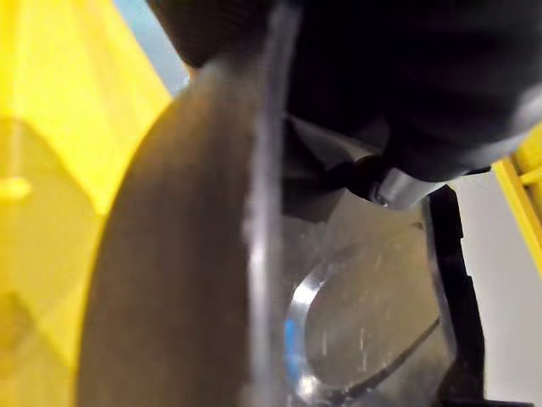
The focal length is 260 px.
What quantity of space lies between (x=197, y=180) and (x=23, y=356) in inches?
4.06

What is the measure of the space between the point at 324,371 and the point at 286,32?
13.2 cm

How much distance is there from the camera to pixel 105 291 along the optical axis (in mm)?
51

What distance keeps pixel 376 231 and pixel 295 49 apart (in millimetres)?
106

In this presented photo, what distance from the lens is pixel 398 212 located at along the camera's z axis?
16.2cm

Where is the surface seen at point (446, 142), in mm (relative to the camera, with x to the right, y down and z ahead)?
(39, -17, 61)

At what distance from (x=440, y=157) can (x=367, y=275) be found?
3.61 inches

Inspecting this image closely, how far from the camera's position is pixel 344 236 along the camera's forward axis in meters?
0.13

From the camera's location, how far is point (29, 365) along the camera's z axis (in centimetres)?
9.3

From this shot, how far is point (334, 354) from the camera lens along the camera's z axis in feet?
0.42

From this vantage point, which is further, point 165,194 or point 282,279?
point 282,279

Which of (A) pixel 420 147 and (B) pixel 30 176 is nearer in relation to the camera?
(A) pixel 420 147

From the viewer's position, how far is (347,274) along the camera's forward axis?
13.3 cm

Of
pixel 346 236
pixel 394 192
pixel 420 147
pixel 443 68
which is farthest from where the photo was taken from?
pixel 346 236

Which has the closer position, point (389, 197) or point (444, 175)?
point (444, 175)

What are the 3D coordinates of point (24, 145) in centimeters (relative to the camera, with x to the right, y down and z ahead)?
(-10.6, -3.1, 11.0)

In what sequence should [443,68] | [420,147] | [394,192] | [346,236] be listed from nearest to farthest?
[443,68] < [420,147] < [394,192] < [346,236]

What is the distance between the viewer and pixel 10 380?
8.6cm

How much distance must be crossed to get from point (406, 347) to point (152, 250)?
18.2 cm

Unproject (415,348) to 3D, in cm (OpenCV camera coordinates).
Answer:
(9.3, 8.7, 17.8)

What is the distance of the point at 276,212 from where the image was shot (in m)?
0.10

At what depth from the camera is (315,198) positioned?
0.12 m

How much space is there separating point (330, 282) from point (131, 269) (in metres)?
0.10
